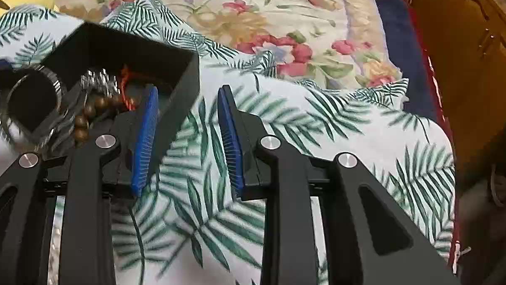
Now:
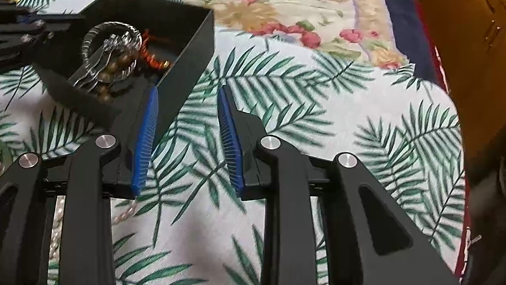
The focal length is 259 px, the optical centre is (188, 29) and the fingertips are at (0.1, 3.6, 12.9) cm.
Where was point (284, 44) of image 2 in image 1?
[275, 79]
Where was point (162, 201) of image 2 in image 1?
[146, 258]
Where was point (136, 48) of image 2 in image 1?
[114, 89]
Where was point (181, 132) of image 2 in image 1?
[164, 185]
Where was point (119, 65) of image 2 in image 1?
[96, 109]
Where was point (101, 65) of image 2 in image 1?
[78, 106]
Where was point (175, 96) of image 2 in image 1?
[161, 138]
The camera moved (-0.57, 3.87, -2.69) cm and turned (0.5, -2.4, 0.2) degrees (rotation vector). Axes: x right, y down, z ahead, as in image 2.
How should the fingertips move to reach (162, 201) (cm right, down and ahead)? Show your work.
Same point in image 1: (146, 258)
Lens distortion: too large to triangulate
Estimated depth ≈ 15.2 cm
Right of the camera ≈ -1.8 cm
Down from the camera ≈ 12.0 cm
Offset = (right, down, depth) - fingertips = (-1.8, 12.0, 15.2) - (0.1, 3.6, 12.9) = (-1.9, 8.4, 2.3) cm
Would closing now pinch that exact spot? no
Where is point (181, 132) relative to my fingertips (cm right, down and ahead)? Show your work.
Same point in image 1: (164, 185)
Lens distortion: too large to triangulate
Estimated depth ≈ 19.9 cm
Right of the camera ≈ -0.5 cm
Down from the camera ≈ 8.4 cm
Offset = (right, down, depth) - fingertips = (-0.5, 8.4, 19.9) - (0.1, 3.6, 12.9) = (-0.6, 4.8, 7.0) cm
Would closing now pinch that exact spot? no
